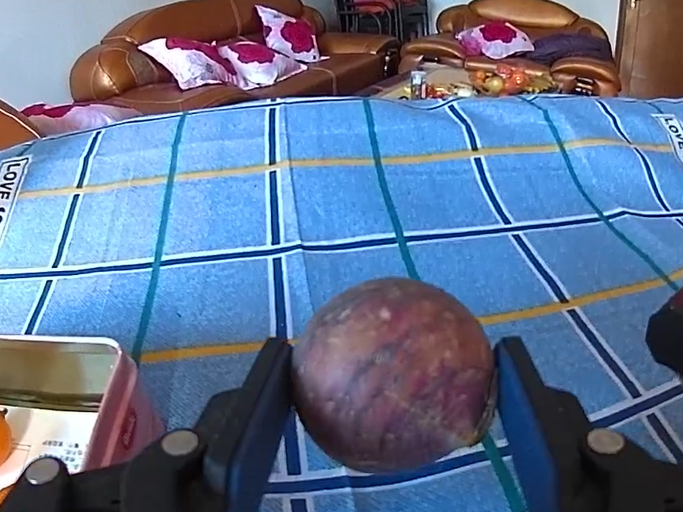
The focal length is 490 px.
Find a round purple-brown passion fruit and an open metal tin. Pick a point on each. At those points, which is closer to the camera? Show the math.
Round purple-brown passion fruit: pixel (393, 372), depth ≈ 9.6 cm
Open metal tin: pixel (9, 361), depth ≈ 16.1 cm
Compare the depths: 9.6 < 16.1
Closer: round purple-brown passion fruit
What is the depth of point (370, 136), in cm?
37.1
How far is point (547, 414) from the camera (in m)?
0.084
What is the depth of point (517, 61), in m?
2.976
